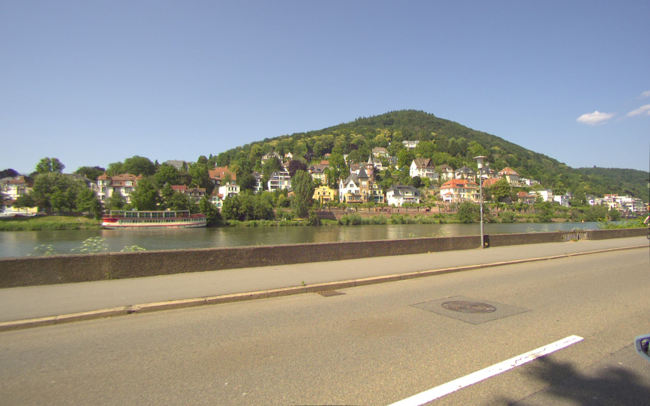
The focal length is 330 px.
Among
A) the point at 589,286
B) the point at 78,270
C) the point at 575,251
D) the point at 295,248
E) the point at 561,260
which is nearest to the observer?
the point at 589,286

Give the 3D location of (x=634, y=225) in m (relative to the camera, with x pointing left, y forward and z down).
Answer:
(-22.82, 24.78, 1.42)

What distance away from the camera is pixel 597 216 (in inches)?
1043

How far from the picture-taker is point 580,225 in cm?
2297

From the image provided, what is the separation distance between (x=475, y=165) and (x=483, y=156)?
615 millimetres

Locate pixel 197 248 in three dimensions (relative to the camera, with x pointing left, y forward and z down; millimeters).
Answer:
(3444, 8828, 1103)

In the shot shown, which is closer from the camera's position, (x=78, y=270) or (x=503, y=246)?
(x=78, y=270)

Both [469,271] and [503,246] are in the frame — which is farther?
[503,246]

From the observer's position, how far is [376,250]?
1198 centimetres

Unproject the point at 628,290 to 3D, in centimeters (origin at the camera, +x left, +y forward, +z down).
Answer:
(-590, 653, 159)

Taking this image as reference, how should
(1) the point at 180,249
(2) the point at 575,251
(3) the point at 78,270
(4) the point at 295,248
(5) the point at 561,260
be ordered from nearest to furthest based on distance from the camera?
1. (3) the point at 78,270
2. (1) the point at 180,249
3. (4) the point at 295,248
4. (5) the point at 561,260
5. (2) the point at 575,251

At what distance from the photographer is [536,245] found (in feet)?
48.9

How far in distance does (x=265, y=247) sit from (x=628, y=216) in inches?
1381

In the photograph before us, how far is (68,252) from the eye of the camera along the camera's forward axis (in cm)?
759

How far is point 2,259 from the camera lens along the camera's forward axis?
6.89m

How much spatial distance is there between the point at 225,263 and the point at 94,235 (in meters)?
3.50

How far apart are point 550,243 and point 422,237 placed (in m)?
7.45

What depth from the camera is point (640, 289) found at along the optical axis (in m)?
6.58

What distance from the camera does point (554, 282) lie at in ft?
24.8

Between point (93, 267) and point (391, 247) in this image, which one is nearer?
point (93, 267)

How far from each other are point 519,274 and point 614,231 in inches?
809

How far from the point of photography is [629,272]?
8675mm

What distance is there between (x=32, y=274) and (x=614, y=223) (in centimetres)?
3612
